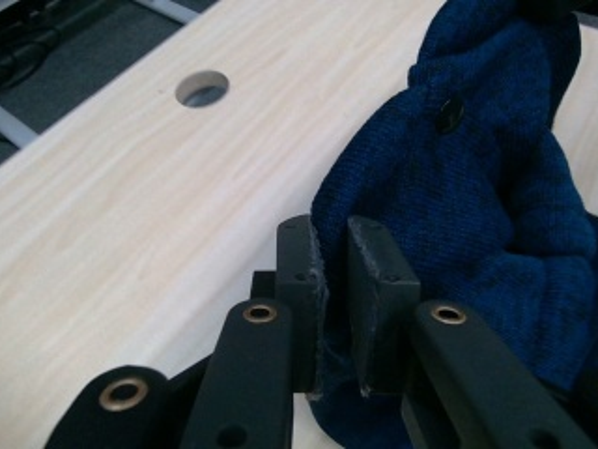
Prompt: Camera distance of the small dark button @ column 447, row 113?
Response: Somewhere near 11.5cm.

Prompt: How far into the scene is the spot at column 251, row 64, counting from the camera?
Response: 37.7cm, roughly.

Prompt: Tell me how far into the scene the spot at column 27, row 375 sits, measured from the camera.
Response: 24.3cm.

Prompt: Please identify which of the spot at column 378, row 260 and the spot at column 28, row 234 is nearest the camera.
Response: That would be the spot at column 378, row 260.

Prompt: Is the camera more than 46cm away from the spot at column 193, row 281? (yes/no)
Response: no

